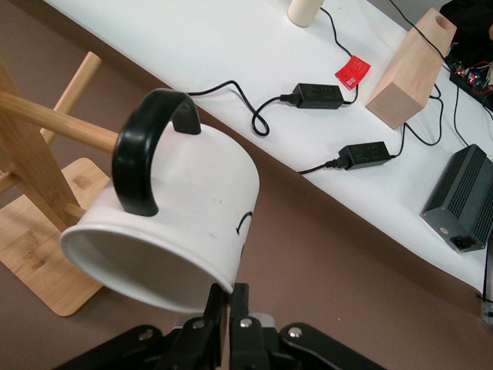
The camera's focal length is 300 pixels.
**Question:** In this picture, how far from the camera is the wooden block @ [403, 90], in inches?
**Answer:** 25.4 inches

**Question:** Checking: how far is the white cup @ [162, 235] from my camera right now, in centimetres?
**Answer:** 12.7 centimetres

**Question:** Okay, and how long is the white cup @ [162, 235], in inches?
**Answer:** 4.4 inches

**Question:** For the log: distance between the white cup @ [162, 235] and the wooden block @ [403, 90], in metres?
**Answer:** 0.680 metres

